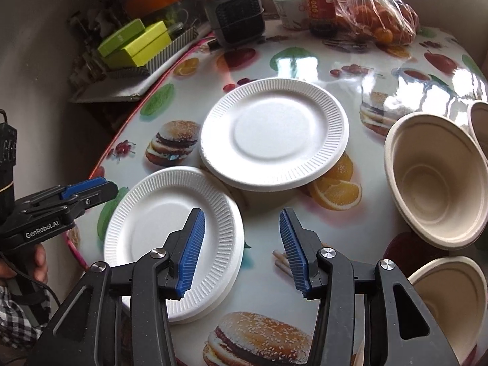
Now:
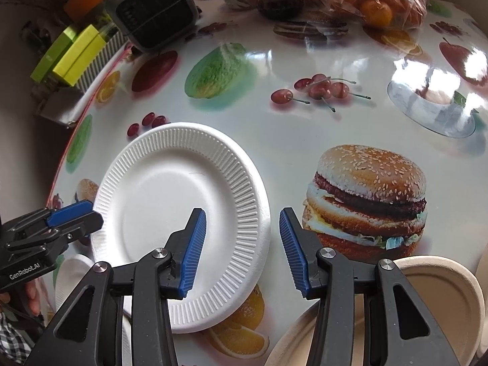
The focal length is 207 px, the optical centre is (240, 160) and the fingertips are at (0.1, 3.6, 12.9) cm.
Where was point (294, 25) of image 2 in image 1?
[333, 41]
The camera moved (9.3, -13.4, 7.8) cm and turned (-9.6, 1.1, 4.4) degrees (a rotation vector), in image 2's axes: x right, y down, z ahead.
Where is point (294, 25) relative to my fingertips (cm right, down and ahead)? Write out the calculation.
In image 1: (333, 41)
Lens distortion: too large to triangulate
Depth by eye ≈ 21.0 cm
Right of the camera ≈ 6.7 cm
Down from the camera ≈ -16.5 cm
Offset = (right, down, depth) − fingertips = (6.7, -16.5, 21.0) − (0.1, 3.6, 12.9) = (6.6, -20.1, 8.1) cm
Would the fingertips close on that exact spot? no
